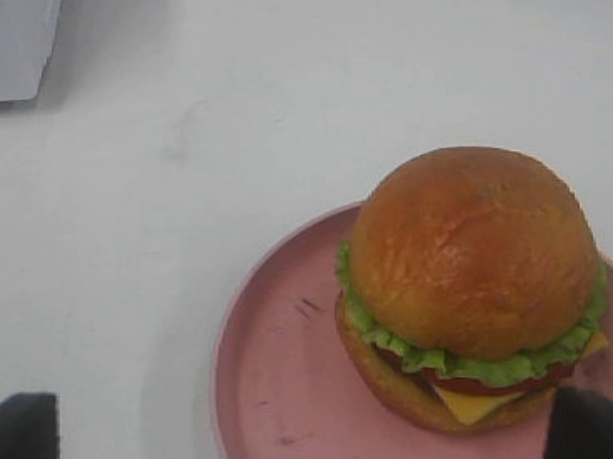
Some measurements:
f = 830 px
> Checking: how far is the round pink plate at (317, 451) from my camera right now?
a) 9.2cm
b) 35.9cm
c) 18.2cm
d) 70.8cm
b
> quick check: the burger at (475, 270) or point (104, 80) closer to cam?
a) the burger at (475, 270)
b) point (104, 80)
a
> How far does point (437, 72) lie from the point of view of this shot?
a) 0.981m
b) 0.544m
b
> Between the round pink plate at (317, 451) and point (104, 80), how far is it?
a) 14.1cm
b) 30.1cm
b
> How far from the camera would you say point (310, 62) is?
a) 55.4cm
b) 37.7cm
a
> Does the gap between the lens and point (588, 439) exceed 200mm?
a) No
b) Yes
a
